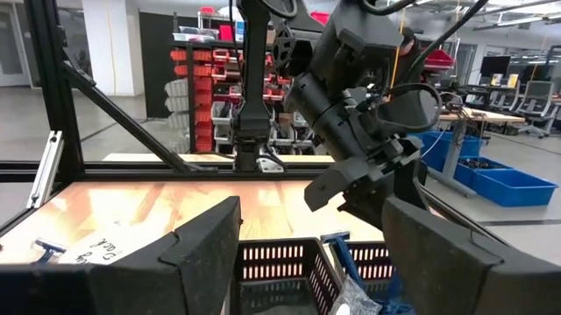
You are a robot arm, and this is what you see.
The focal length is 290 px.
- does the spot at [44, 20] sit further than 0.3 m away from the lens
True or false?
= True.
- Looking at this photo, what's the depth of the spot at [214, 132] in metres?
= 2.58
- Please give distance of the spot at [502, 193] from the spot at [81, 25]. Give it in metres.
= 5.89
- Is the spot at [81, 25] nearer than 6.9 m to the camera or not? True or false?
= True.
